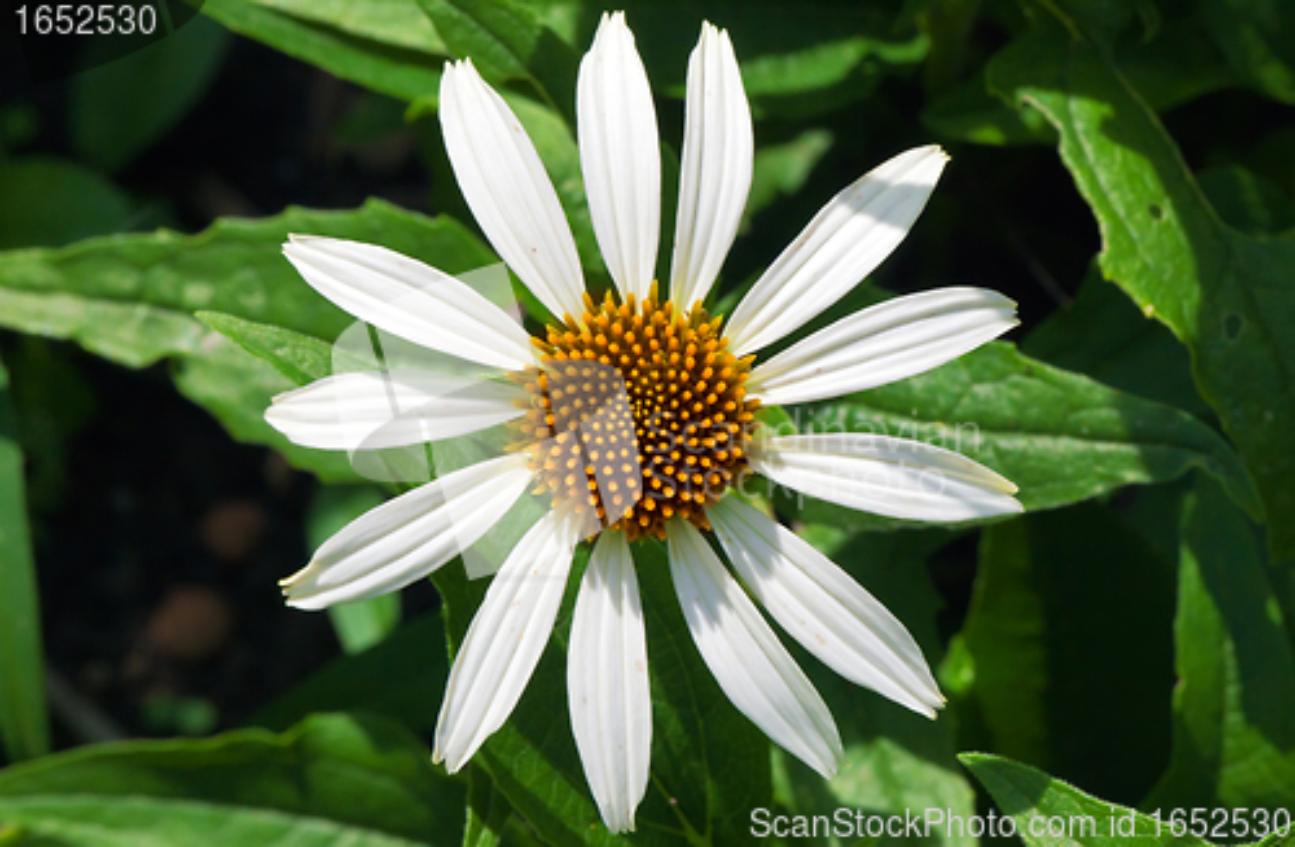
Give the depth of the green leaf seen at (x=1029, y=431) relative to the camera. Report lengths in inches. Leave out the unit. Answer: 8.8
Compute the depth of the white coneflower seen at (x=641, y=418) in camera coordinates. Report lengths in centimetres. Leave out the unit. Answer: 22.2
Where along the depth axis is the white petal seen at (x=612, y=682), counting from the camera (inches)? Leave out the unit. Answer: 8.2
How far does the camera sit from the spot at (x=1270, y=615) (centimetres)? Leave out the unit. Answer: 24.1
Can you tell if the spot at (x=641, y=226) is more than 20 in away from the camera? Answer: No.
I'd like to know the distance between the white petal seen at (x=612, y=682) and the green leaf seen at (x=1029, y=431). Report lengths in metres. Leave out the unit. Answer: 0.065
